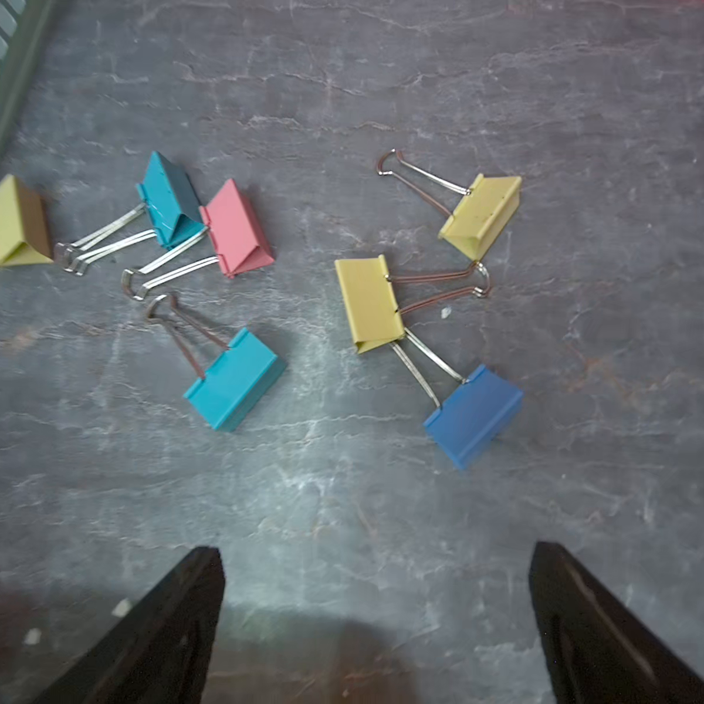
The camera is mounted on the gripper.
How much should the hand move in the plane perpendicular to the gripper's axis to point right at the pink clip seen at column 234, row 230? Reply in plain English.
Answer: The alignment correction needed for the pink clip seen at column 234, row 230 in the gripper frame is 8.9 cm to the left and 3.7 cm up.
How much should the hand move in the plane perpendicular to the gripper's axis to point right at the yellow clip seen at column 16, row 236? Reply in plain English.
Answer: The alignment correction needed for the yellow clip seen at column 16, row 236 in the gripper frame is 22.9 cm to the left and 3.5 cm up.
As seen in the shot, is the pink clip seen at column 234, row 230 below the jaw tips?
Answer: No.
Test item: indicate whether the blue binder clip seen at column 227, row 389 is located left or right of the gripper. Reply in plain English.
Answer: To reach the blue binder clip seen at column 227, row 389, the hand has to go left.
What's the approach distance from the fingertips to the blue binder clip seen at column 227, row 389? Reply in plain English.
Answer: The approach-axis offset between the TCP and the blue binder clip seen at column 227, row 389 is 12.7 cm.
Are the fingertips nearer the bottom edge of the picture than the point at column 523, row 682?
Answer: No.
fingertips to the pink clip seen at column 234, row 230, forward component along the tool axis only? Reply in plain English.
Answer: The gripper's remaining advance to be level with the pink clip seen at column 234, row 230 is 19.4 cm.
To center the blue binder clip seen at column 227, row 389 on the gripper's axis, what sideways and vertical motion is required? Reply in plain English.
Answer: To line the gripper up with the blue binder clip seen at column 227, row 389 in its own frame, it should move 8.3 cm to the left and 3.2 cm down.
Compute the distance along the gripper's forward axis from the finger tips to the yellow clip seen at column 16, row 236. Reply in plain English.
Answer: The approach-axis offset between the TCP and the yellow clip seen at column 16, row 236 is 19.1 cm.
